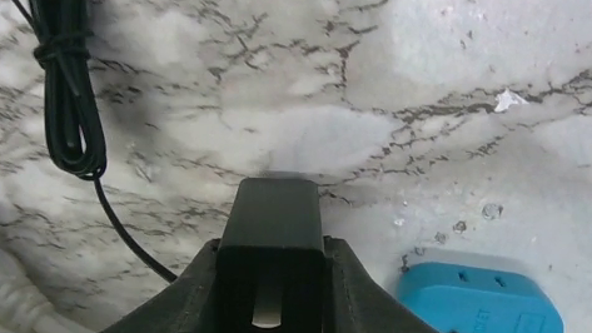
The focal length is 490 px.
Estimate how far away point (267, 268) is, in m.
0.119
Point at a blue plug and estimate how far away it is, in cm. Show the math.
Position in the image: (469, 302)
Edge pixels: (397, 292), (559, 315)
Apparent span = √((559 − 397)² + (315 − 292)²) = 164 px
Physical span ≈ 5.3 cm
Depth = focal length × physical span / apparent span = 490 × 5.3 / 164 = 15.8 cm
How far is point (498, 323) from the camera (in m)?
0.164
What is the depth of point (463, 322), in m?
0.165
